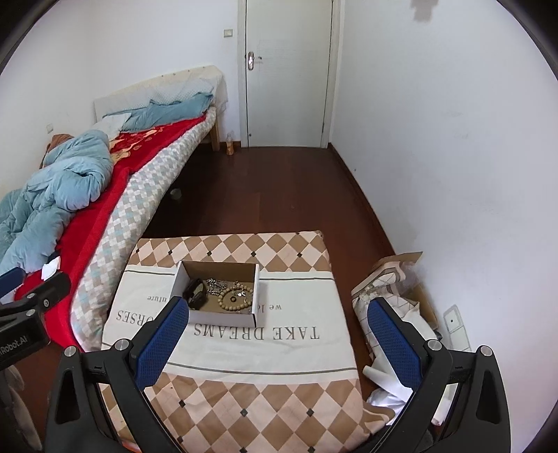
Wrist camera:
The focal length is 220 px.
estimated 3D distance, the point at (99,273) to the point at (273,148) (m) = 2.034
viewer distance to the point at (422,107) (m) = 0.674
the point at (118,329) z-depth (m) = 0.380
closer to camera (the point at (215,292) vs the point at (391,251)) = point at (215,292)
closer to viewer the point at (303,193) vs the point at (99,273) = point at (99,273)
